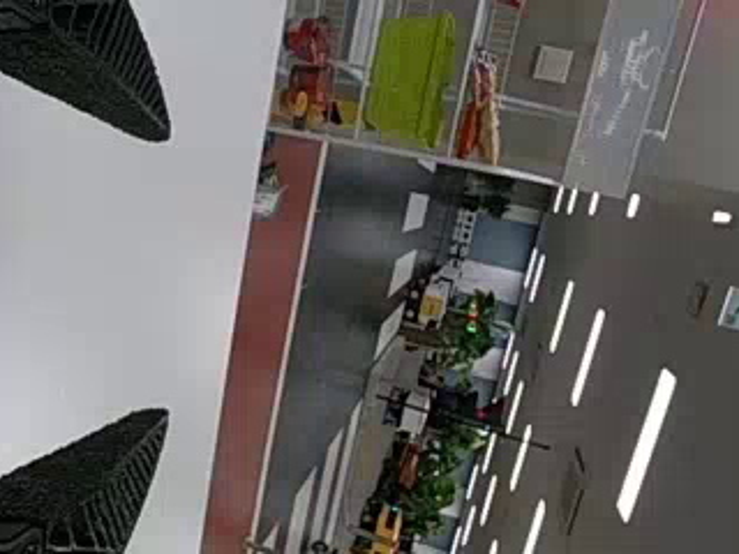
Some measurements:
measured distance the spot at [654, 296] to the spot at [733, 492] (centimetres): 220
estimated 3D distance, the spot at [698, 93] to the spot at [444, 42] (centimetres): 107
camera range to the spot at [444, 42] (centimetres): 142
